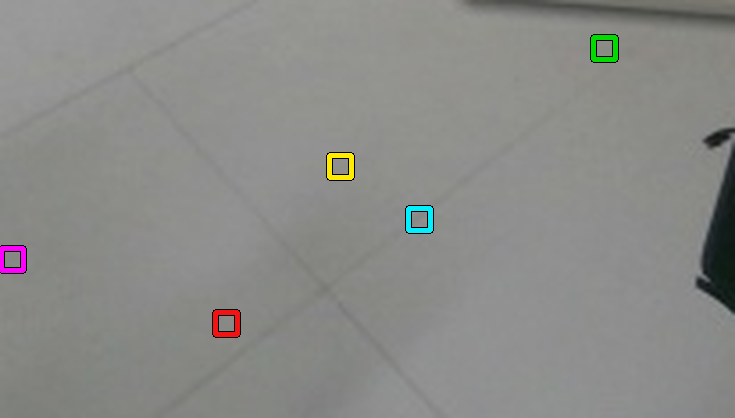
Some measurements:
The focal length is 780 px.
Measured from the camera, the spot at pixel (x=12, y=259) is 7.5 inches away.
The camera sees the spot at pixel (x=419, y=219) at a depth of 8.8 inches.
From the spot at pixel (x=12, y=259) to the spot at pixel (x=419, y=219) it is 4.4 inches.
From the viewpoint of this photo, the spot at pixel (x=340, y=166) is 8.9 inches away.
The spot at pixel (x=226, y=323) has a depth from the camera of 7.7 inches.
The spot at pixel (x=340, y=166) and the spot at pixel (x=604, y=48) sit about 4.3 inches from each other.
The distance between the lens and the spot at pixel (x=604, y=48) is 10.8 inches.
